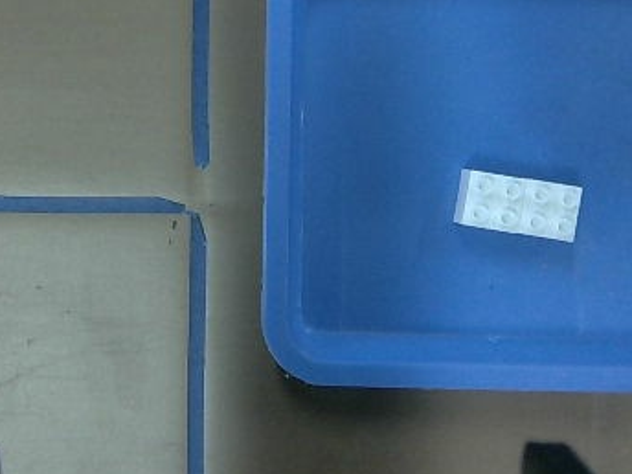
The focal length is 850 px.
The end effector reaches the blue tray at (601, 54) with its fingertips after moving 9 inches to the right, 3 inches up and 14 inches forward.
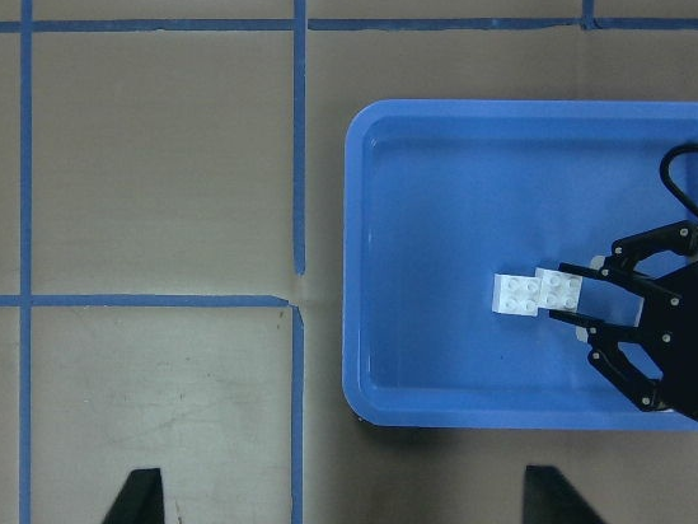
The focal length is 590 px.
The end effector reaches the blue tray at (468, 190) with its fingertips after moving 5 inches to the right, 3 inches up and 14 inches forward.
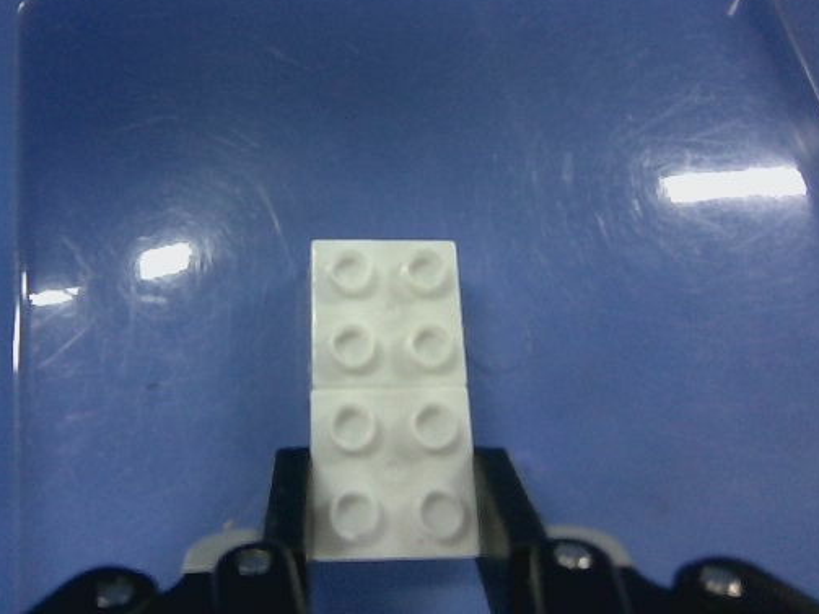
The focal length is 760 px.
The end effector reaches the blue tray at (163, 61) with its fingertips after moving 2 inches to the left, 4 inches up and 2 inches forward.
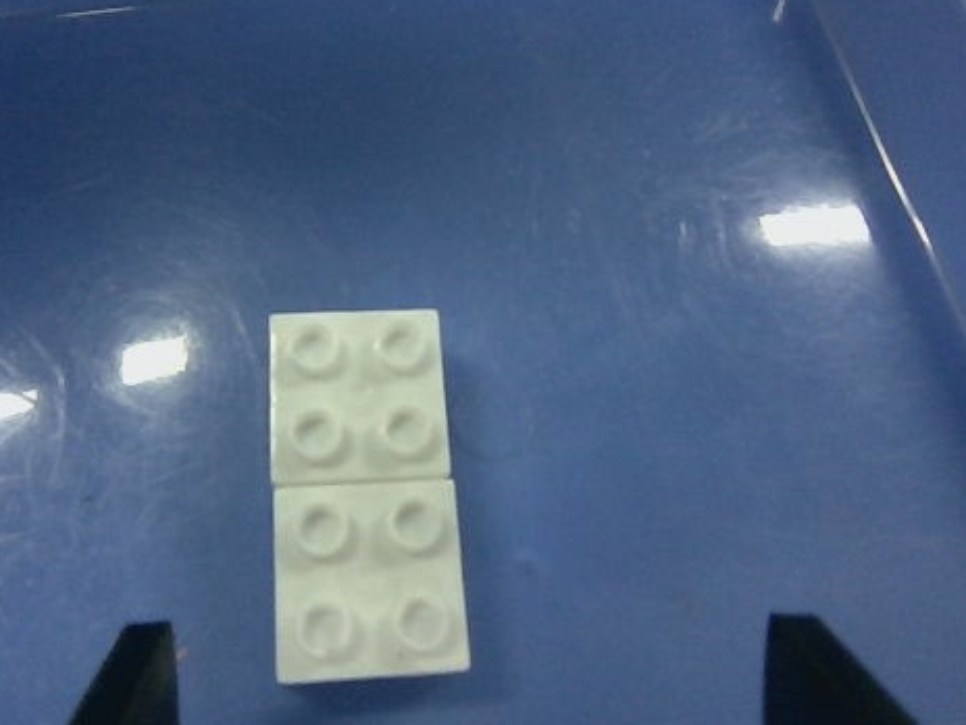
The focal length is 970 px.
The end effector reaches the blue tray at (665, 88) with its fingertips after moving 2 inches to the right, 4 inches up and 4 inches forward.
